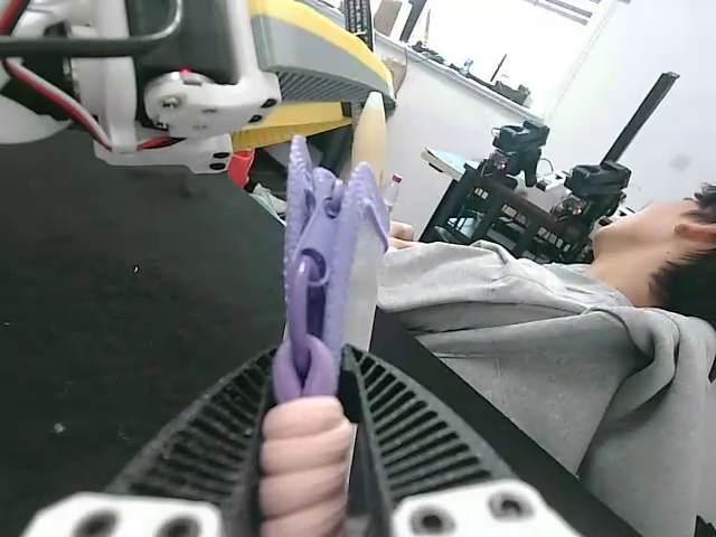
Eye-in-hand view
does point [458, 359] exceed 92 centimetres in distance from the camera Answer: no
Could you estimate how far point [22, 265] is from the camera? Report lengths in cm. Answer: about 42.8 centimetres
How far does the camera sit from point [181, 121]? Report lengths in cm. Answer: about 14.2 centimetres
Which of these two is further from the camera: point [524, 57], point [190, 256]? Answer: point [524, 57]
